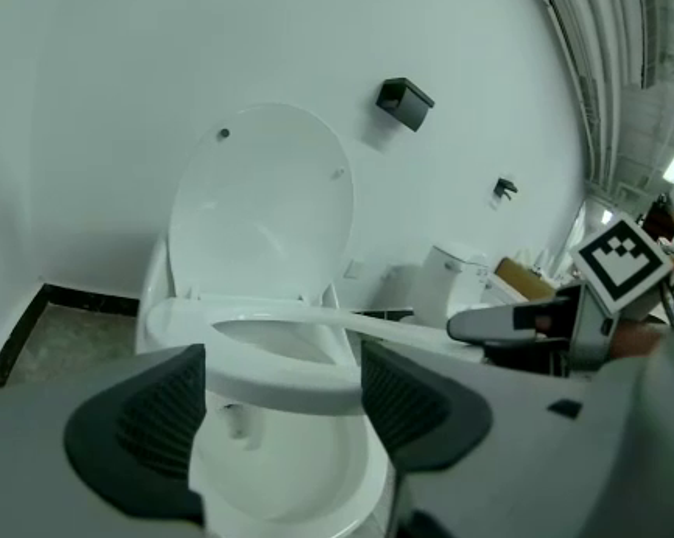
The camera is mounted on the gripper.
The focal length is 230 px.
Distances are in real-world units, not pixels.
the spot at (126,308) to the spot at (481,125) dist: 183.0 cm
the spot at (108,50) to the lid @ (265,201) dist: 61.5 cm
the spot at (299,339) to the spot at (312,325) dist: 4.4 cm
the spot at (235,263) to the spot at (246,132) dist: 24.6 cm
the spot at (126,308) depth beyond the lid @ (265,201): 23.6 cm
farther from viewpoint the spot at (312,325) vs the spot at (246,132): the spot at (312,325)
